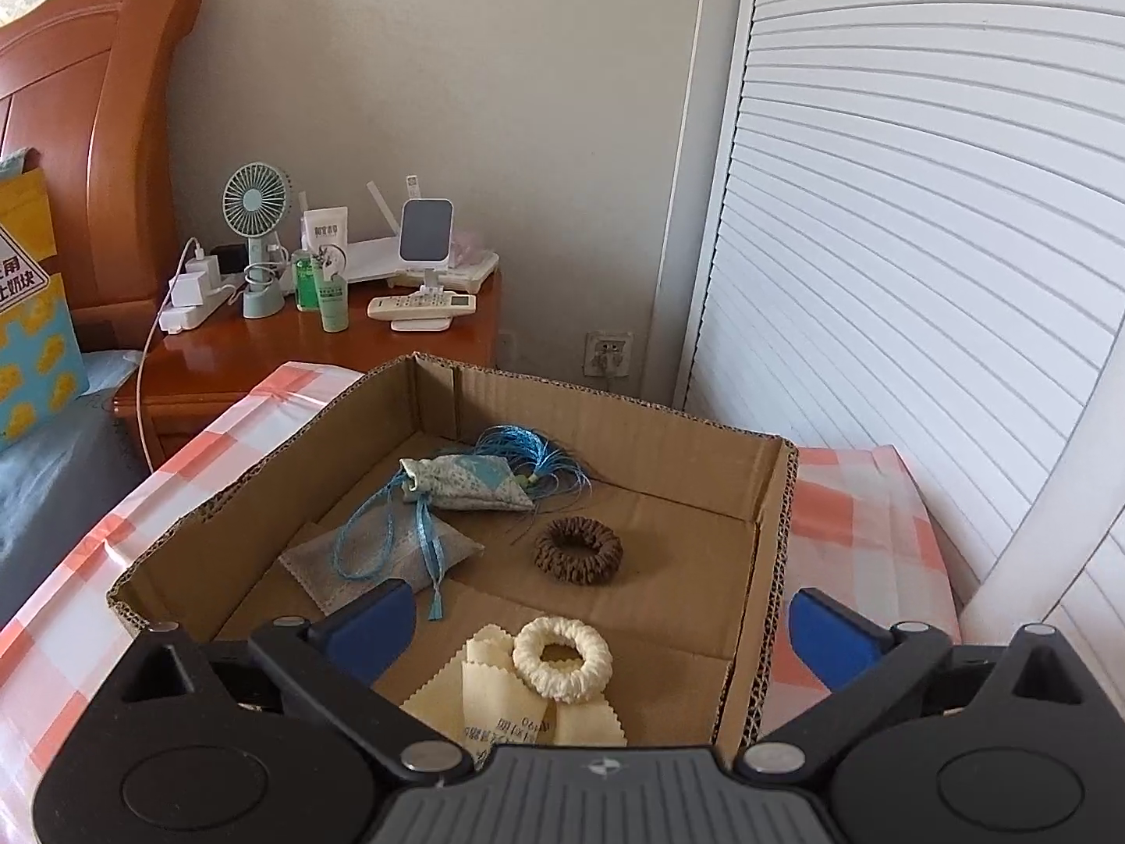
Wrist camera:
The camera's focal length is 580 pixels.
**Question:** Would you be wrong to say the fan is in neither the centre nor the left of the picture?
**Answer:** yes

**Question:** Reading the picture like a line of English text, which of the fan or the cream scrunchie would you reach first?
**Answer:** the fan

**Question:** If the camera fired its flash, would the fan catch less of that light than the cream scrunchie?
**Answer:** yes

